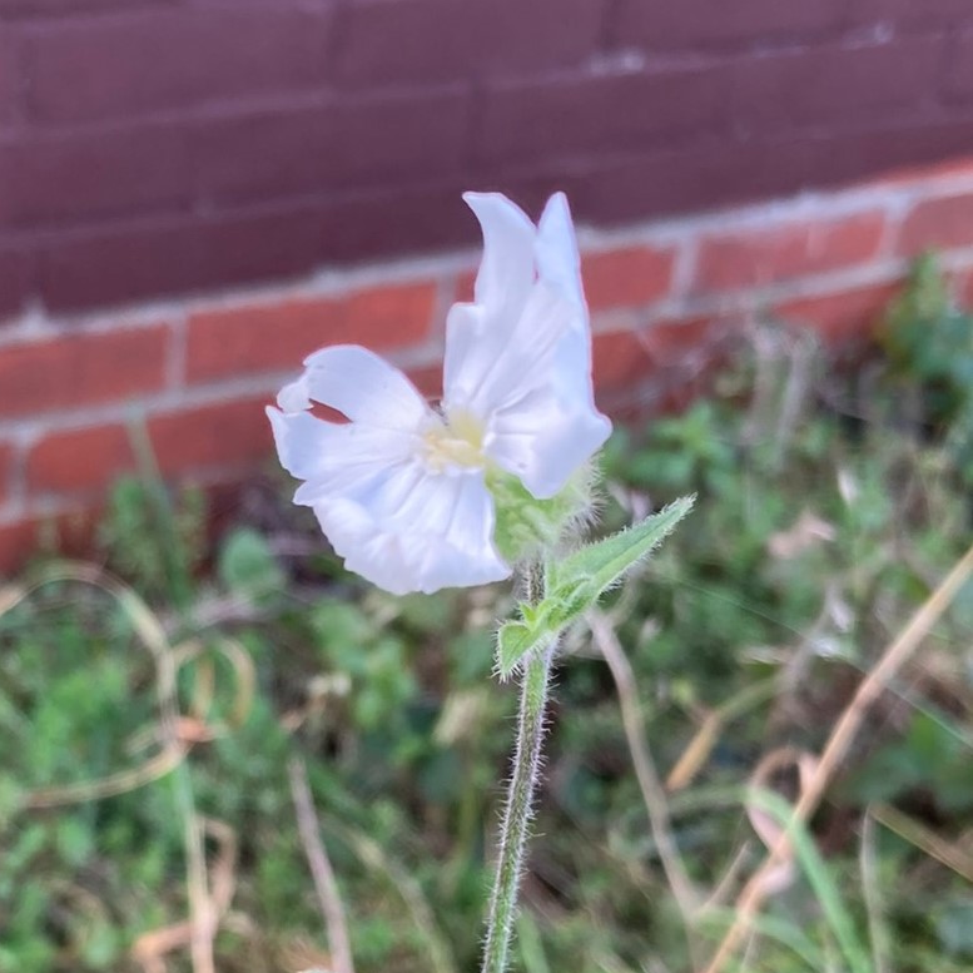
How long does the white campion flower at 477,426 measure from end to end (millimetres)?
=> Around 38 mm.
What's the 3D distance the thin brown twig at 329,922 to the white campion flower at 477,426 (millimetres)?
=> Around 197 mm.
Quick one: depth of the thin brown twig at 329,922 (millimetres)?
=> Around 405 mm.
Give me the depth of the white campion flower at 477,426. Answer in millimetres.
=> Around 222 mm.
